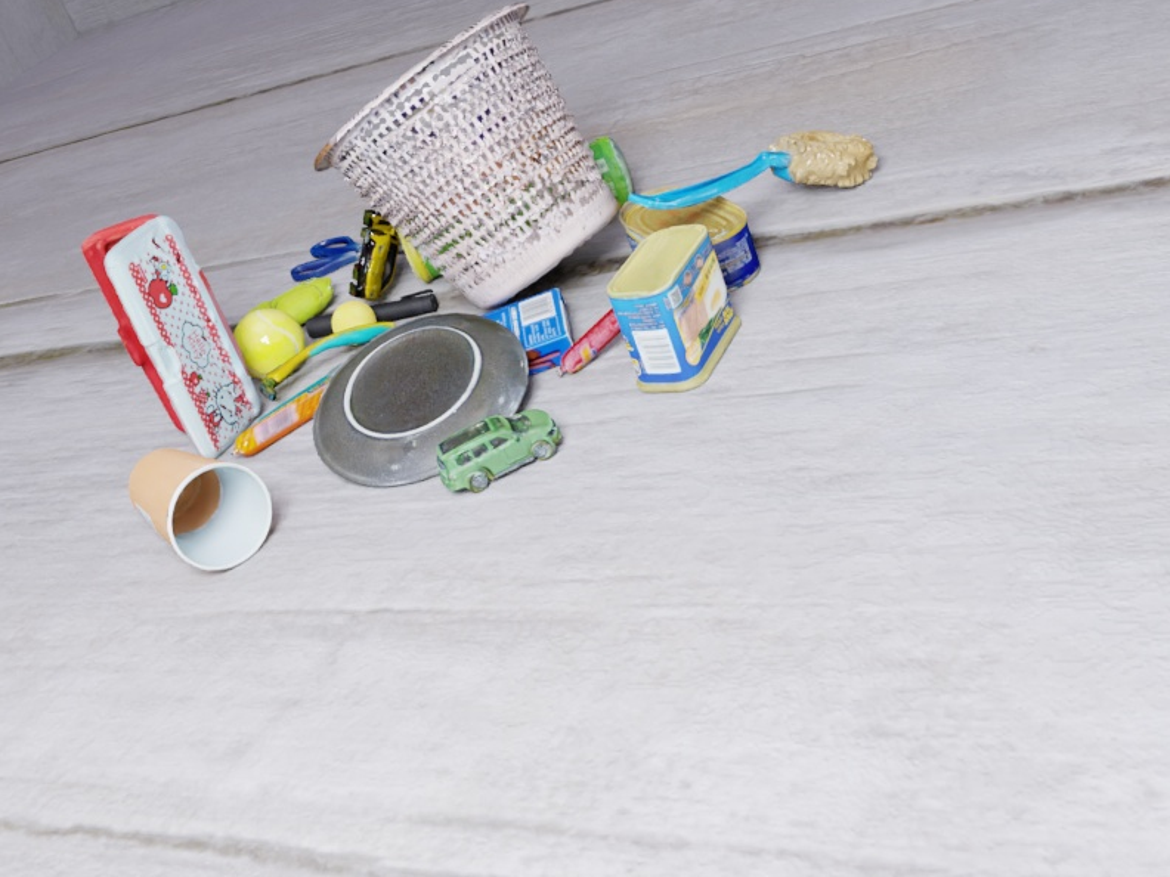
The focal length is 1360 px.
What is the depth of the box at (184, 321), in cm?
112.0
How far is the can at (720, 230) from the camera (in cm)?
111.1
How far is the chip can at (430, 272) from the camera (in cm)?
127.7
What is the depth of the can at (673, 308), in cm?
98.2
